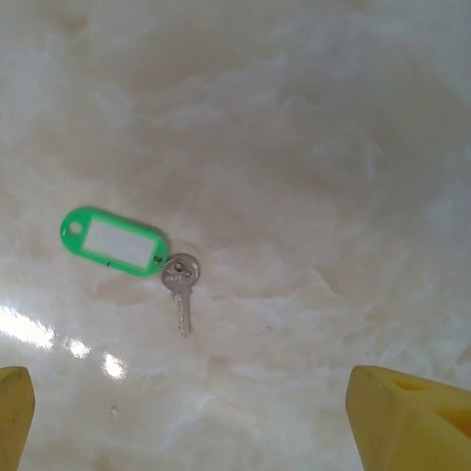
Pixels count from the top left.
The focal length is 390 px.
**How far do I shift left or right to line up with the green tag? (in mm) A rough figure will do. Number only. Positive means left.**
+34

**Depth to the green tag, please. (in mm) A rough figure will do. Number only.**
174

